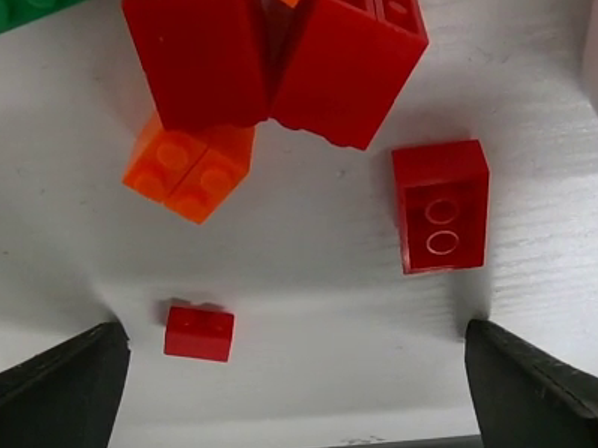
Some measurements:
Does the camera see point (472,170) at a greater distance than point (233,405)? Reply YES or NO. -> NO
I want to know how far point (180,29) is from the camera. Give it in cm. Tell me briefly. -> Measured from the camera, point (180,29) is 7.9 centimeters away.
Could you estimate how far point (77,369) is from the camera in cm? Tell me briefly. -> Looking through the camera, point (77,369) is about 12.0 centimeters away.
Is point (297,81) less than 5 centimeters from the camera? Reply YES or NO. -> NO
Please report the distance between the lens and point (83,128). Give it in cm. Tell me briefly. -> The z-distance from the camera to point (83,128) is 10.7 centimeters.
